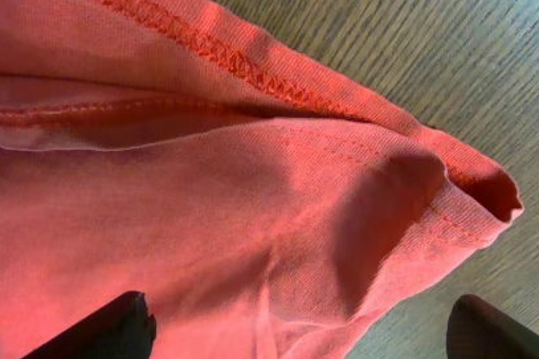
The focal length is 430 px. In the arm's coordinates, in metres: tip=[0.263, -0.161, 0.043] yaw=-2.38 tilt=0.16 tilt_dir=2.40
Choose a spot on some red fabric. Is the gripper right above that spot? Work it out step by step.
Red fabric: at (127, 151)
Spot straight below the gripper: (298, 182)
Gap right in the image ≈ -0.051 m
Gap up in the image ≈ 0.012 m
Image right, in the arm's axes = (cos(yaw), sin(yaw)) = (cos(-2.38), sin(-2.38)) = (-0.724, -0.690)
Image up, in the arm's axes = (-sin(yaw), cos(yaw)) = (0.690, -0.724)
Move = gap right × image right + gap up × image up = -0.051 × (-0.724, -0.690) + 0.012 × (0.690, -0.724) = (0.045, 0.027) m
Target = tip + move = (0.263, -0.161) + (0.045, 0.027) = (0.308, -0.134) m
Distance to move = √(0.045² + 0.027²) = 0.052 m
Lined up (within 0.02 m)? 0.052 ≥ 0.02, so no
